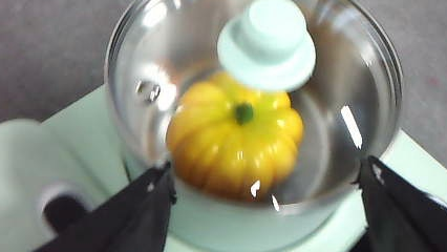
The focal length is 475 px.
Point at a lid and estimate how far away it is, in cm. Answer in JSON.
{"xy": [255, 60], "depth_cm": 23.1}
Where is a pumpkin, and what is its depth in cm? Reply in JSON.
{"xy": [235, 146], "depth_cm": 26.7}
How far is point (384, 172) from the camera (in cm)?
10.8
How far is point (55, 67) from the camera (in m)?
0.397
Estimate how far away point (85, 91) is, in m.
0.388
